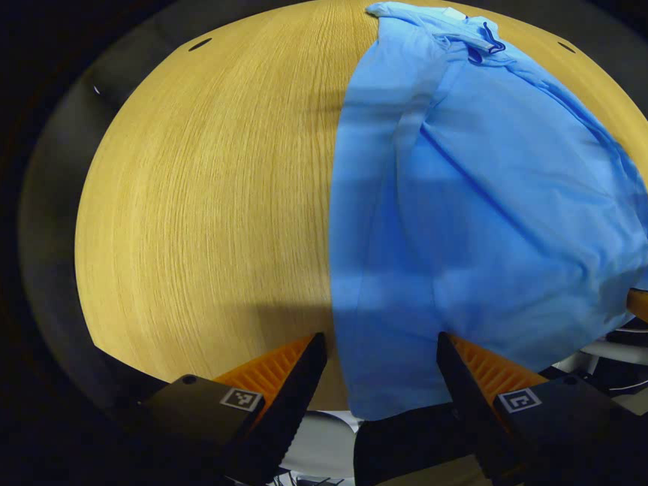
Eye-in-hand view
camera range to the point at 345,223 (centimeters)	14.9
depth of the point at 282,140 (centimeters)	16.6
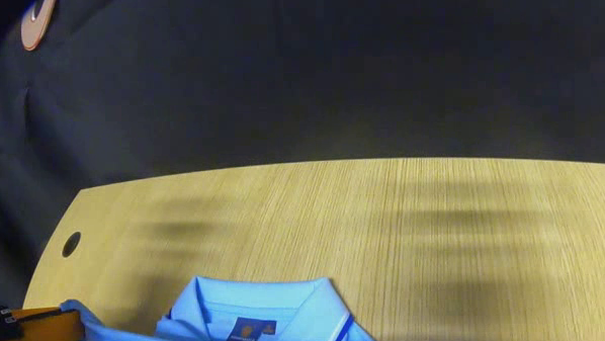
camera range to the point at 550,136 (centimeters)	25.8
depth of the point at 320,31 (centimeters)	26.1
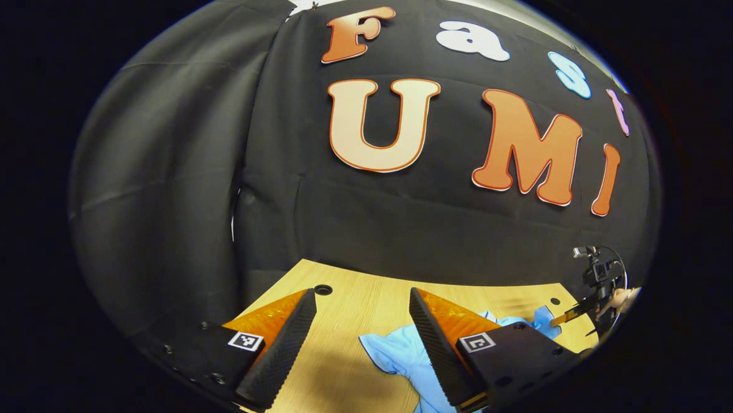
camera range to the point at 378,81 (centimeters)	45.7
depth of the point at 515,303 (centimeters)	45.2
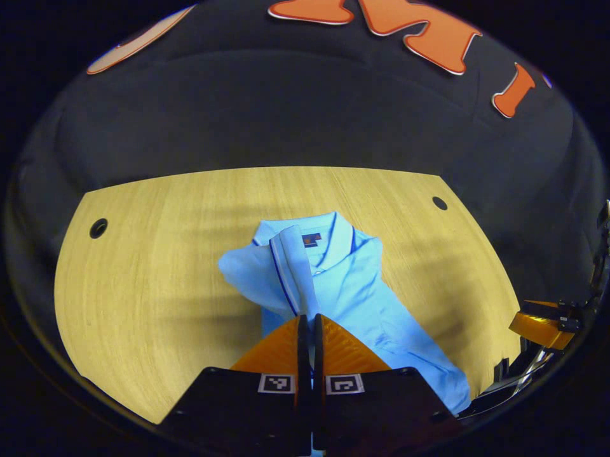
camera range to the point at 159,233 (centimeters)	30.9
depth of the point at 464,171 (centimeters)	52.8
